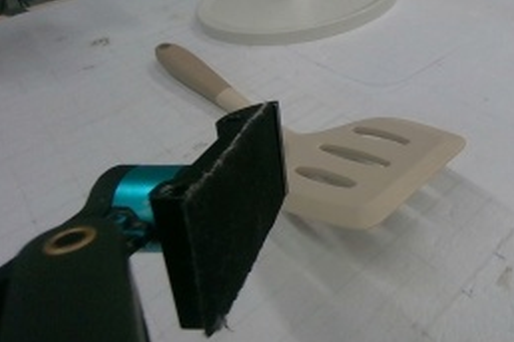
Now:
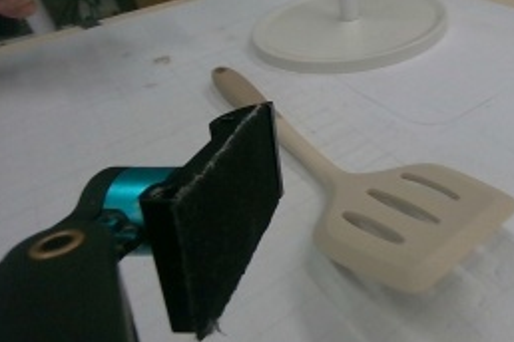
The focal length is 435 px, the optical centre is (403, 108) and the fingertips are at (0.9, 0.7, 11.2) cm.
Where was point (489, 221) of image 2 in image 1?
[437, 158]
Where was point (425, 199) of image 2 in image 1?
[376, 147]
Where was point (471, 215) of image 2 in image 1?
[420, 155]
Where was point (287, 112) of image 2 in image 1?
[238, 83]
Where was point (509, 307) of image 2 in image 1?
[463, 244]
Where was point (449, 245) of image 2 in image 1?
[398, 183]
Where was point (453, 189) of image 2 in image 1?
[402, 135]
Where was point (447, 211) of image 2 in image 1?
[396, 155]
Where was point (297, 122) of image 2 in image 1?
[249, 92]
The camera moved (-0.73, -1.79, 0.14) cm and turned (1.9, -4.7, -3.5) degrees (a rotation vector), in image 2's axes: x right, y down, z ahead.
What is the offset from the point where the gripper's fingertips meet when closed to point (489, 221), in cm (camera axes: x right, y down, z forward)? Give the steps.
Same point in image 1: (437, 158)
Lens distortion: small
Corrected for the turn = (437, 158) rotated by (-1.9, 4.7, 3.5) degrees = (470, 176)
Parallax in y = 176 - 221 = -45 px
Pixels from centre = 176 - 108 = 68 px
Depth = (focal length * move down - pixels from centre * move ahead) / parallax = (435 * (-1.79) - 68 * 0.14) / (-45) = (-778.65 - 9.52) / (-45) = -788.17 / (-45) = 17.5 cm
Right of the camera = (x - centre x) * depth / focal length = (489 - 403) * 17.5 / 435 = 3.5 cm
Down from the camera = (y - centre y) * depth / focal length = (221 - 108) * 17.5 / 435 = 4.5 cm
Offset = (right, down, depth) - fingertips = (3.5, 4.5, 17.5) - (0.9, 0.7, 11.2) = (2.6, 3.8, 6.3) cm
Between the fingers? no
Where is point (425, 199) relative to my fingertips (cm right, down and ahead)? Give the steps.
Same point in image 1: (376, 147)
Lens distortion: small
Corrected for the turn = (376, 147) rotated by (-1.9, 4.7, 3.5) degrees = (409, 161)
Parallax in y = 161 - 199 = -38 px
Pixels from centre = 161 - 108 = 53 px
Depth = (focal length * move down - pixels from centre * move ahead) / parallax = (435 * (-1.79) - 53 * 0.14) / (-38) = (-778.65 - 7.42) / (-38) = -786.07 / (-38) = 20.7 cm
Right of the camera = (x - centre x) * depth / focal length = (425 - 403) * 20.7 / 435 = 1.0 cm
Down from the camera = (y - centre y) * depth / focal length = (199 - 108) * 20.7 / 435 = 4.3 cm
Offset = (right, down, depth) - fingertips = (1.0, 4.3, 20.7) - (0.9, 0.7, 11.2) = (0.1, 3.6, 9.5) cm
Between the fingers? no
